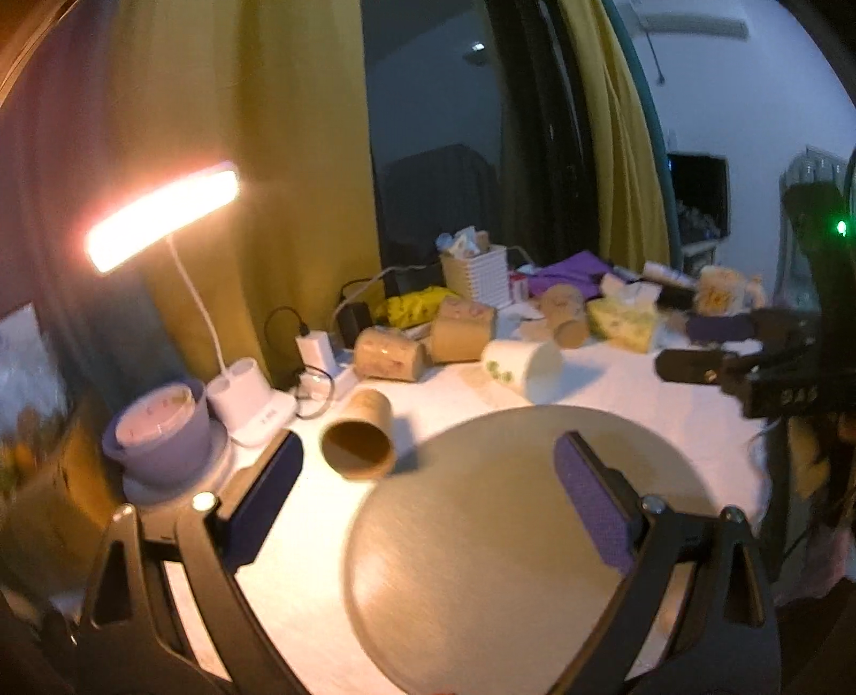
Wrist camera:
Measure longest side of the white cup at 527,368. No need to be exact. Maybe 9 cm.
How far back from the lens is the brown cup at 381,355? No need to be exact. Looks like 44 cm.
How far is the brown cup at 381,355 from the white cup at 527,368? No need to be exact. Around 19 cm, point to point.
